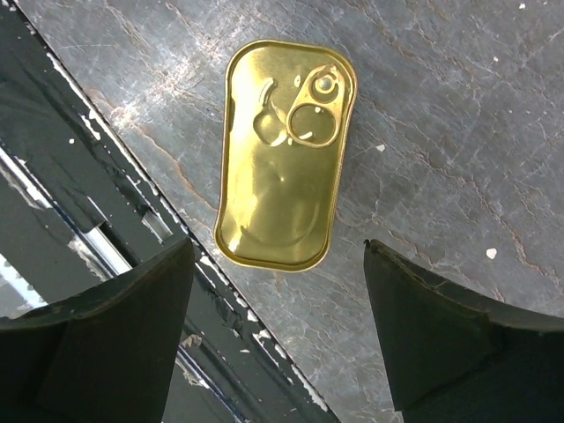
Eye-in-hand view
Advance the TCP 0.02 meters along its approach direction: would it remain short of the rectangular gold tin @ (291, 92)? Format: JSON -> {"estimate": true}
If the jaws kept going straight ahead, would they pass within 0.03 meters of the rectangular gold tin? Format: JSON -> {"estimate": false}
